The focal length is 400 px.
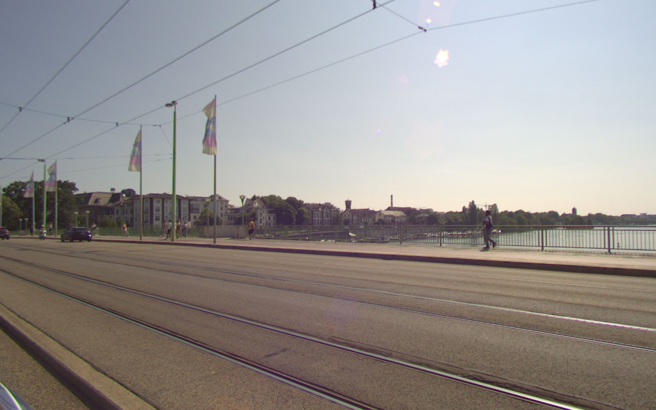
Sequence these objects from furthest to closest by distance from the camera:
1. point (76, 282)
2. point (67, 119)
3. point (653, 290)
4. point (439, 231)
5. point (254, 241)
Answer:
point (254, 241), point (439, 231), point (67, 119), point (76, 282), point (653, 290)

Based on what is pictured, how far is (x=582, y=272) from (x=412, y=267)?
16.8ft

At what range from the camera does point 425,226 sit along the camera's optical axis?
21617 mm

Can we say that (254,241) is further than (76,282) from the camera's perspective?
Yes

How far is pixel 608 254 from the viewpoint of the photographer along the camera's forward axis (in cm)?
1491

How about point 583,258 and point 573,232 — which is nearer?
point 583,258

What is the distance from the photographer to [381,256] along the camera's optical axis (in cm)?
1722

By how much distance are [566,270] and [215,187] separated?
2174 centimetres

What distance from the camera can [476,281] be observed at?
33.1 feet

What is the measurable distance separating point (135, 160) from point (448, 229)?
91.9 feet

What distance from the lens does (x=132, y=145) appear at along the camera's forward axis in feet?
117

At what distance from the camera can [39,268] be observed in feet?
43.8

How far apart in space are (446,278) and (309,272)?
406cm

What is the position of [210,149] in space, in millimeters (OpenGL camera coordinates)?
(-7951, 3645, -27559)

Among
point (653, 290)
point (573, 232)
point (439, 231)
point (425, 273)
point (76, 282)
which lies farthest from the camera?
point (439, 231)

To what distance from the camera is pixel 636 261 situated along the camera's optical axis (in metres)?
12.5

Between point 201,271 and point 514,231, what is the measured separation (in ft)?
45.9

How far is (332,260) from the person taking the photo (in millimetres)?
16796

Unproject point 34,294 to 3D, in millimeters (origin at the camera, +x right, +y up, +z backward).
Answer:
(-5793, -1722, -8093)

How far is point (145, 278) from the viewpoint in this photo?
10226mm

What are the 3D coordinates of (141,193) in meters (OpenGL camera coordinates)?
(-16.42, 0.98, -35.96)

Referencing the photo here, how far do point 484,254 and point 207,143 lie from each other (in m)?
19.2
